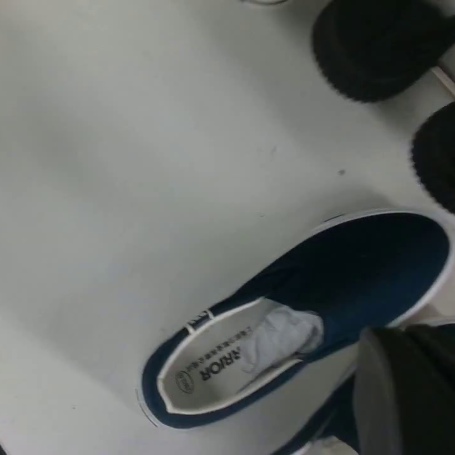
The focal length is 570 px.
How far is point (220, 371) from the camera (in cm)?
44.4
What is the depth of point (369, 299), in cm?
42.0
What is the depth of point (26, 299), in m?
0.454
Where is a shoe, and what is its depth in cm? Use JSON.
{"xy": [362, 273], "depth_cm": 42.6}
